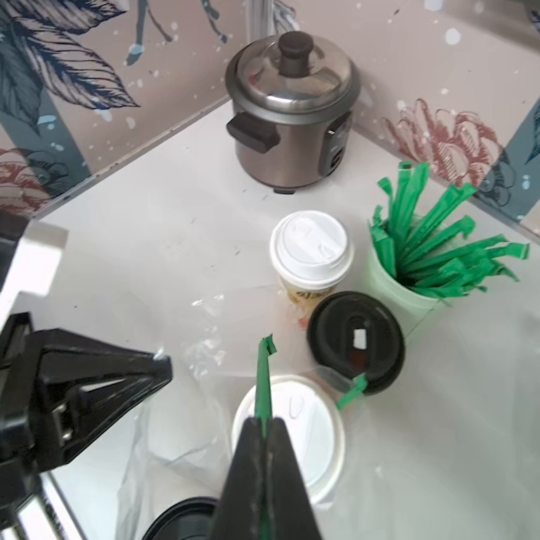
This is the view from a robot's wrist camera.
### Does the white lid @ (310, 245) stretch wider than 20 cm?
no

### The white lid @ (310, 245) is how far from the camera? [cm]
37 cm

